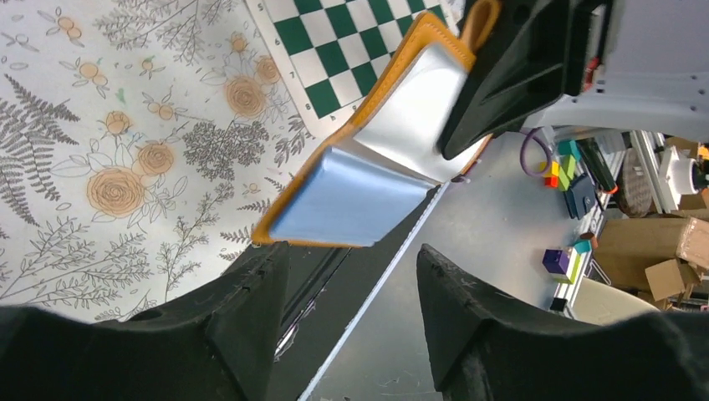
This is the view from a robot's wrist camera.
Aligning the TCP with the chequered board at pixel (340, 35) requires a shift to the left.
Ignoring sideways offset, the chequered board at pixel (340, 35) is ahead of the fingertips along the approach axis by 35.4 cm.
